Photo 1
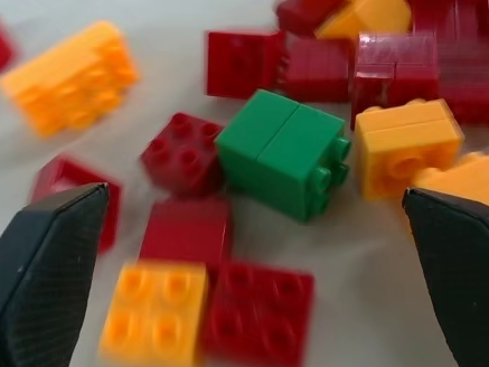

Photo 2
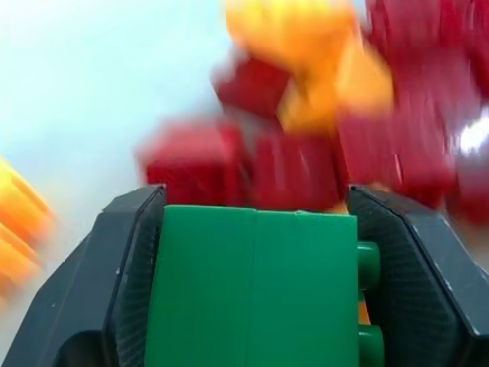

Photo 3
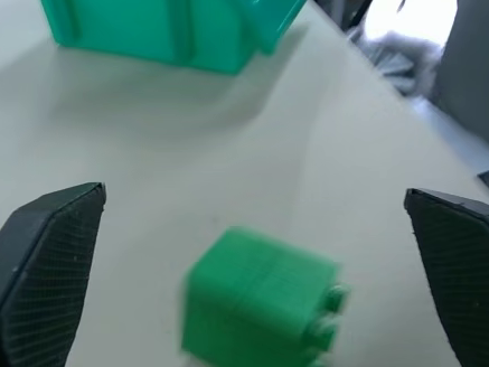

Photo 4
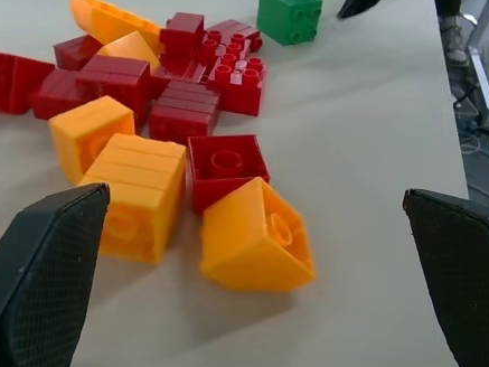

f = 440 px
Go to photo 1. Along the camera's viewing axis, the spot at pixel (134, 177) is 20 cm out.
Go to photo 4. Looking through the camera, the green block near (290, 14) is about 31 cm away.
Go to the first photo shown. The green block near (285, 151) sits 15 cm from the camera.
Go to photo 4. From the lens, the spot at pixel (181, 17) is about 27 cm away.
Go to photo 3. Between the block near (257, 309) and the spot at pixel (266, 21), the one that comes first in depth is the block near (257, 309).
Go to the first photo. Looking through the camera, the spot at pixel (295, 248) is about 16 cm away.
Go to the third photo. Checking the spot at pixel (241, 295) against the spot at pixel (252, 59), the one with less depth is the spot at pixel (241, 295).
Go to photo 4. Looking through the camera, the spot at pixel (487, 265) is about 7 cm away.
